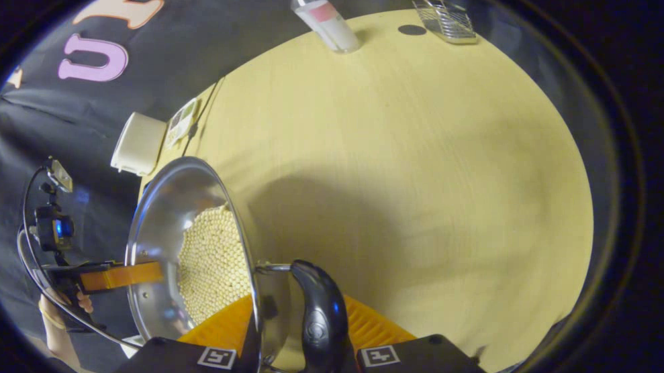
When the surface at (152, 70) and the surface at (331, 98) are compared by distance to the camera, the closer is the surface at (331, 98).
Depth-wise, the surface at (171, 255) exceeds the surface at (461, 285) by 109 mm.
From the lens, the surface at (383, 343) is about 66 mm away.
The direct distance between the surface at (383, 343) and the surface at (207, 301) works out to 208 mm.
